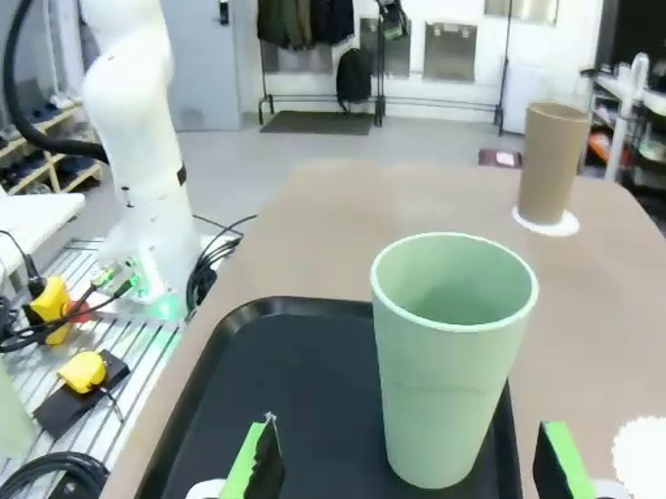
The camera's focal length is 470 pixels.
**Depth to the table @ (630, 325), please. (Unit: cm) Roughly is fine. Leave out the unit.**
46

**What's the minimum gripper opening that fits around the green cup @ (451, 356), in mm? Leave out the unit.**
75

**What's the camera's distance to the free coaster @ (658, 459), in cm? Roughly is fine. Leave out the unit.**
33

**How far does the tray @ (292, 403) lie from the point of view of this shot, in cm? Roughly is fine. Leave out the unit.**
37

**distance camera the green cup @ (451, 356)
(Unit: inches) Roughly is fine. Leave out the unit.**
9

